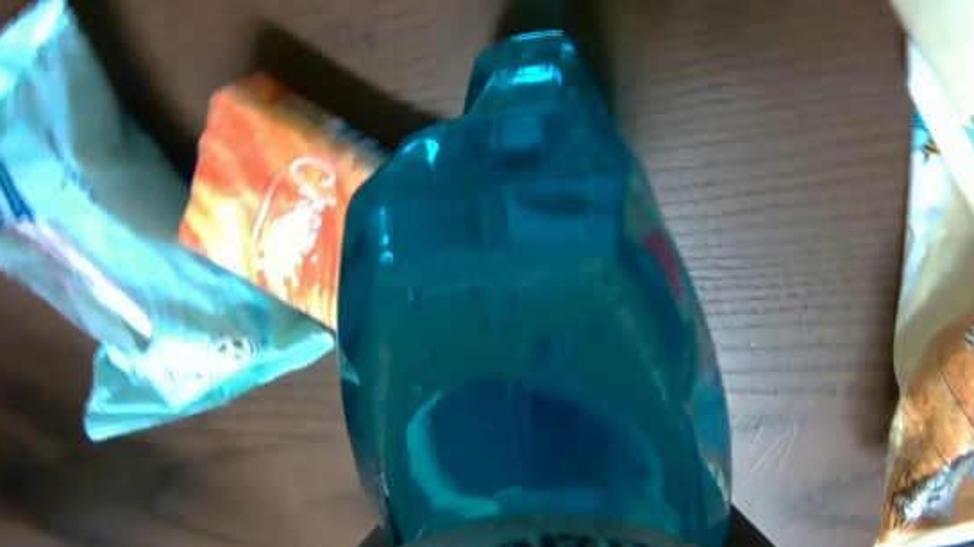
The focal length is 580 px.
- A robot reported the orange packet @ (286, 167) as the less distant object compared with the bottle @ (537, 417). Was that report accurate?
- No.
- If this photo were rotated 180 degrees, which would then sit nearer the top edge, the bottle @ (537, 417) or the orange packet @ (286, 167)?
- The bottle.
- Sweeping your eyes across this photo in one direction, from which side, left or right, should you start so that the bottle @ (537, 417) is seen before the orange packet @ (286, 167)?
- Right.
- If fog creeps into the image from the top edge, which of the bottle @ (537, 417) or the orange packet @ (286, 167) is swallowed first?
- The orange packet.
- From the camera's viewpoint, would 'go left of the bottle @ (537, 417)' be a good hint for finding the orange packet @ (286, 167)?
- Yes.
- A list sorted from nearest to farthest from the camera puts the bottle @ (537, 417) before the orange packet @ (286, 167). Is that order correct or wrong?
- Correct.
